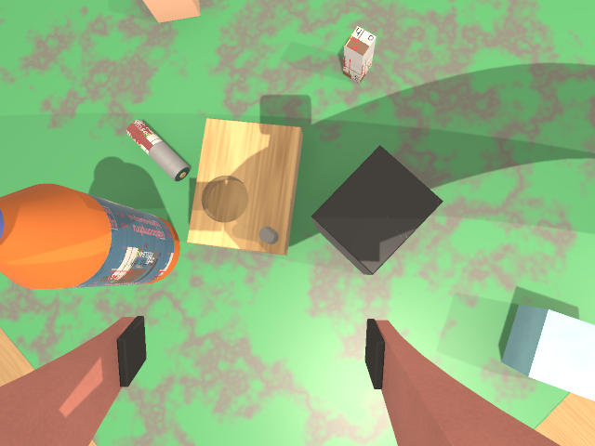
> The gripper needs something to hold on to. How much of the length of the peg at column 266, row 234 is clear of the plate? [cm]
2.2
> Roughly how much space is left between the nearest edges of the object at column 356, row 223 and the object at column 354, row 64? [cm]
8.5
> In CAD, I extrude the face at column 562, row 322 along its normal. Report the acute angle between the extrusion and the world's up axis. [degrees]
0
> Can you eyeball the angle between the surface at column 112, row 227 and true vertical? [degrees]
0
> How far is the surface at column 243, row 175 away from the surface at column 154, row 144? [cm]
8.7
